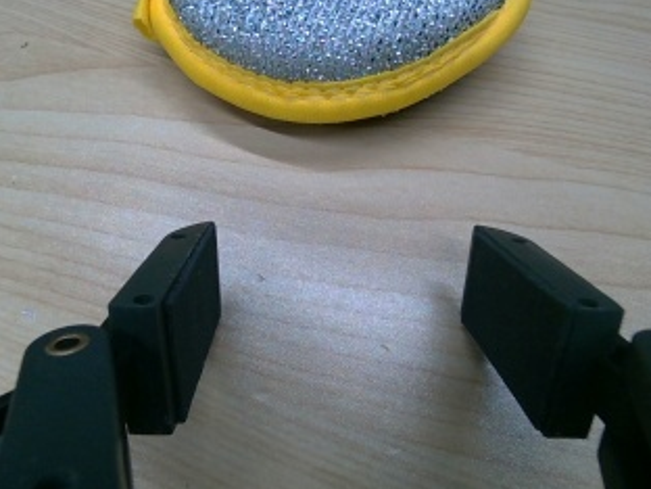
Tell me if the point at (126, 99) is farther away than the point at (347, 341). Yes
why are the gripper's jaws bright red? they're not red, they're black.
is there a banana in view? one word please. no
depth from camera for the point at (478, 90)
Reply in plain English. Looking through the camera, the point at (478, 90) is about 5.8 in away.
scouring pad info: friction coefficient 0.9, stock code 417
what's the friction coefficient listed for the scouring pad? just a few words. it's 0.9
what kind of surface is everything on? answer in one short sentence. it's a light surface with a wood grain pattern.
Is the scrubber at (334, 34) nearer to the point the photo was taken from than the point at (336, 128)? Yes
